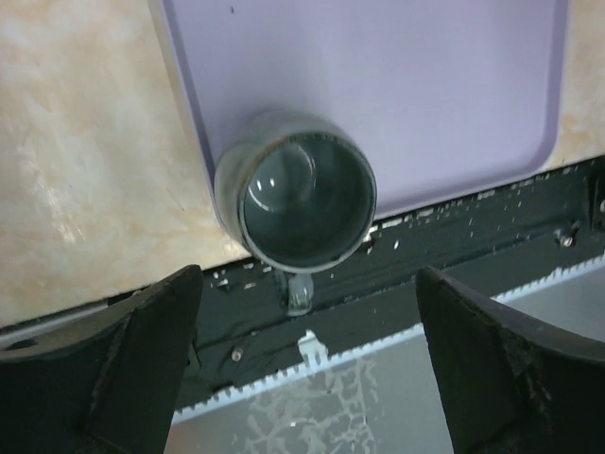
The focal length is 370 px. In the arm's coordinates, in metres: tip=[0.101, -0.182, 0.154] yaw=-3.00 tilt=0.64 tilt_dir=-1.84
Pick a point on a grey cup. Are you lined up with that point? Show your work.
Grey cup: at (295, 203)
Going straight down, the gripper lands at: (260, 205)
Error right in the image ≈ 0.026 m
Error up in the image ≈ -0.002 m
Image right, in the arm's axes = (cos(yaw), sin(yaw)) = (cos(-3.00), sin(-3.00)) = (-0.990, -0.141)
Image up, in the arm's axes = (-sin(yaw), cos(yaw)) = (0.141, -0.990)
Move = error right × image right + error up × image up = 0.026 × (-0.990, -0.141) + (-0.002) × (0.141, -0.990) = (-0.026, -0.002) m
Goal = tip + move = (0.101, -0.182) + (-0.026, -0.002) = (0.075, -0.184) m
Length of the move = √((-0.026)² + (-0.002)²) = 0.026 m
Lined up (within 0.02 m)? 0.026 ≥ 0.02, so no
